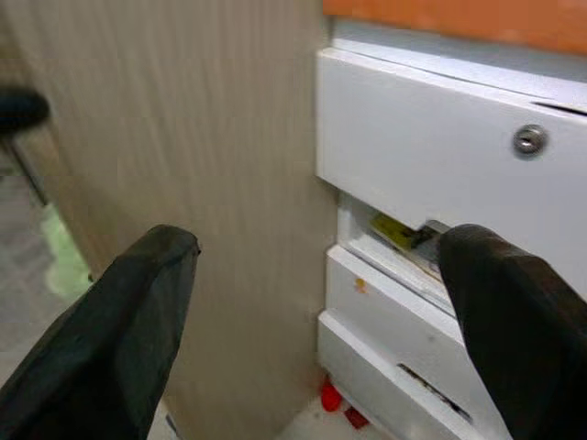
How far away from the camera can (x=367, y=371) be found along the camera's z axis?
563mm

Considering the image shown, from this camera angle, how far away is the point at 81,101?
258 millimetres

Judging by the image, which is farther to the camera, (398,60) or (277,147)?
(277,147)

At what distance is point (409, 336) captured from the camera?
461 mm

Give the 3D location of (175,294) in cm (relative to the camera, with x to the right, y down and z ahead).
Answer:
(-2.6, 1.7, 8.2)

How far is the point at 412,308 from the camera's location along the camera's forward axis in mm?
439

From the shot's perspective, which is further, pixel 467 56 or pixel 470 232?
pixel 467 56

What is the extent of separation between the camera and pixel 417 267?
0.471 meters

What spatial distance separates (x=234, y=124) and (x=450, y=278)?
0.290 m

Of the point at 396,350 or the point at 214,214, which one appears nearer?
the point at 214,214

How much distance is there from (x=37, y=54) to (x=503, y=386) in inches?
11.45

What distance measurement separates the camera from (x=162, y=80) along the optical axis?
29.1 cm

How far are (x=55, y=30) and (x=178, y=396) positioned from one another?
0.400 m

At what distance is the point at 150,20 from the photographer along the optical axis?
0.269 metres

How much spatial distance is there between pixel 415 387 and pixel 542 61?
1.384ft

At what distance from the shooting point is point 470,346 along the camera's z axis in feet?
0.290

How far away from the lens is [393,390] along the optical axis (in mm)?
532

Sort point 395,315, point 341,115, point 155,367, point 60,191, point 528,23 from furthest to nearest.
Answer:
1. point 395,315
2. point 341,115
3. point 60,191
4. point 528,23
5. point 155,367

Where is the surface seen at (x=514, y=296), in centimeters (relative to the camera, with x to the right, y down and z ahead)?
(4.2, 1.5, 7.0)

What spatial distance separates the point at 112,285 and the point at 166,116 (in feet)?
0.870

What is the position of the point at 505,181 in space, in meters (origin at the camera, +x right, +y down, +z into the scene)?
(0.148, -0.025, 0.260)

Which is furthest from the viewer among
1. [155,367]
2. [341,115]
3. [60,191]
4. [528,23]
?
[341,115]

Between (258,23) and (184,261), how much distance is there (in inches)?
11.68
